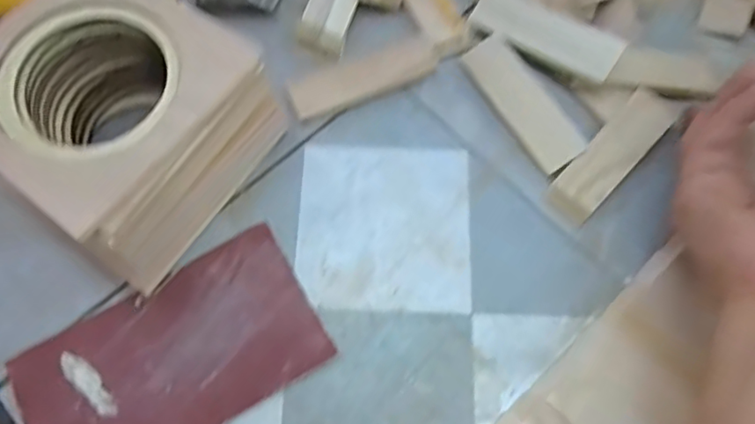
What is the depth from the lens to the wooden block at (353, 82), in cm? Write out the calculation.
Edges: (290, 103), (436, 53)
Actual size across the view ≈ 10.3 cm
Size in pixels = sqrt((436 - 290)^2 + (103 - 53)^2) = 154 px
Focal length ≈ 580 px
Depth = focal length * actual size / size in pixels = 580 * 10.3 / 154 = 38.8 cm
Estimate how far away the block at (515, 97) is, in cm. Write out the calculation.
Edges: (479, 43), (570, 161)
Actual size across the view ≈ 9.6 cm
Size in pixels = sqrt((570 - 479)^2 + (161 - 43)^2) = 149 px
Depth = focal length * actual size / size in pixels = 580 * 9.6 / 149 = 37.4 cm
